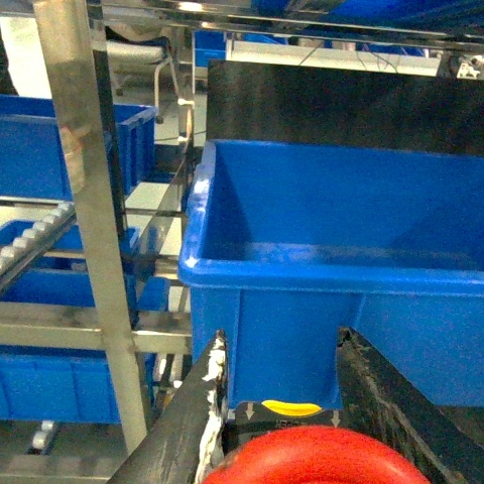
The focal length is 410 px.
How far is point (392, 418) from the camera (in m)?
0.070
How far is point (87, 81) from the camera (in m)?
0.294
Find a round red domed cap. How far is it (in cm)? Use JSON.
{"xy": [315, 458], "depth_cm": 6.2}
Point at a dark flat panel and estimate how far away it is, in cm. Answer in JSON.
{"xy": [372, 106], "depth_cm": 57.0}
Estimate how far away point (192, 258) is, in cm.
29.6
